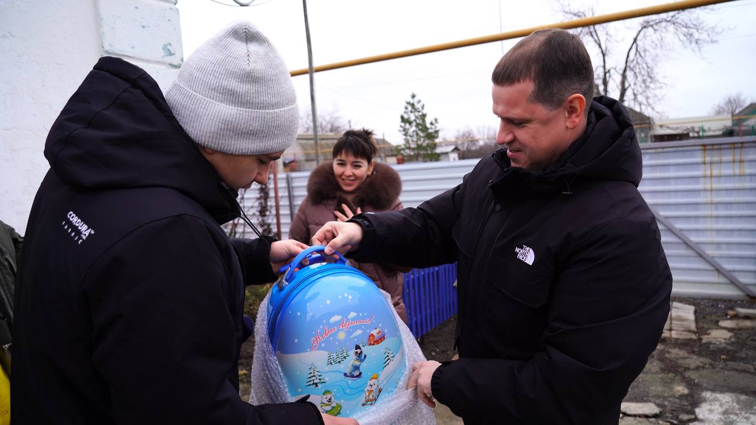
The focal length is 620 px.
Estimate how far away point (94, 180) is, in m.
0.802
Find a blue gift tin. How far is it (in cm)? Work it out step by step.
Pixel: (334, 335)
Endpoints: (296, 256), (369, 408)
Apparent size = √((369 - 296)² + (408 - 256)²) = 169 px
Actual size ≈ 27.7 cm
Depth = focal length × actual size / apparent size = 620 × 27.7 / 169 = 101.6 cm
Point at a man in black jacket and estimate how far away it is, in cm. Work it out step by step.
Pixel: (537, 250)
Endpoints: (528, 422), (552, 29)
Apparent size = √((552 - 528)² + (422 - 29)²) = 394 px
Actual size ≈ 68.4 cm
Depth = focal length × actual size / apparent size = 620 × 68.4 / 394 = 107.6 cm
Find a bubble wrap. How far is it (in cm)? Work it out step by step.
Pixel: (375, 416)
Endpoints: (253, 362), (432, 410)
Apparent size = √((432 - 253)² + (410 - 362)²) = 185 px
Actual size ≈ 33.5 cm
Depth = focal length × actual size / apparent size = 620 × 33.5 / 185 = 112.3 cm
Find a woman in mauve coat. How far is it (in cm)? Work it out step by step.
Pixel: (351, 199)
Endpoints: (337, 140), (402, 319)
Apparent size = √((402 - 337)² + (319 - 140)²) = 190 px
Actual size ≈ 68.4 cm
Depth = focal length × actual size / apparent size = 620 × 68.4 / 190 = 223.2 cm
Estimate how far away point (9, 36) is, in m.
1.695
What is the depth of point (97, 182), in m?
0.802
